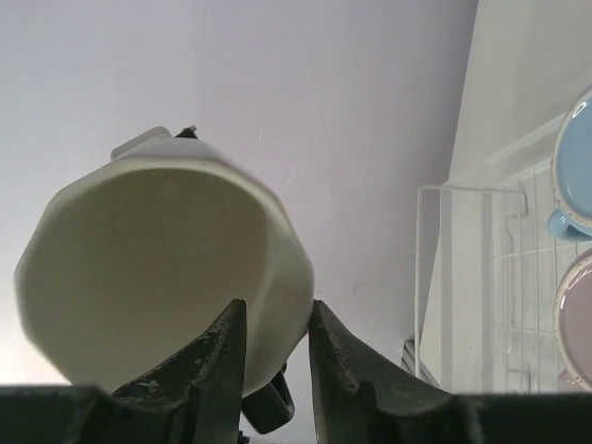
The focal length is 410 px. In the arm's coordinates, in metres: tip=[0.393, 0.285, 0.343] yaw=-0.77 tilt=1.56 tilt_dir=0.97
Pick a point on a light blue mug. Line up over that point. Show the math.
Light blue mug: pixel (585, 163)
Where the gripper would land: (279, 300)
Error right in the image ≈ -0.047 m, ignoring height (the point only appears right of the landing spot because of the viewpoint)
Error up in the image ≈ 0.120 m
Image right, in the arm's axes = (cos(yaw), sin(yaw)) = (cos(-0.77), sin(-0.77)) = (0.718, -0.696)
Image up, in the arm's axes = (-sin(yaw), cos(yaw)) = (0.696, 0.718)
Move = error right × image right + error up × image up = -0.047 × (0.718, -0.696) + 0.120 × (0.696, 0.718) = (0.050, 0.119) m
Target = tip + move = (0.393, 0.285) + (0.050, 0.119) = (0.443, 0.404) m
Length of the move = √(0.050² + 0.119²) = 0.129 m
Lined up to begin with (within 0.02 m)? 0.129 ≥ 0.02, so no
